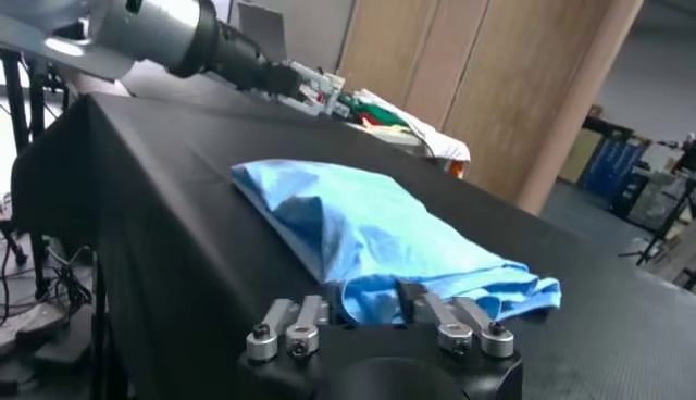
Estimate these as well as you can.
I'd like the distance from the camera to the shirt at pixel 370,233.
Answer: I'd estimate 26.9 centimetres.
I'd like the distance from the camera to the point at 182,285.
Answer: I'd estimate 26.4 centimetres.
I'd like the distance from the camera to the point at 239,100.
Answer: I'd estimate 81.8 centimetres.
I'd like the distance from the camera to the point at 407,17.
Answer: I'd estimate 225.8 centimetres.
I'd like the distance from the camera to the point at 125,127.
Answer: I'd estimate 42.3 centimetres.
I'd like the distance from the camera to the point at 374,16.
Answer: I'd estimate 230.6 centimetres.
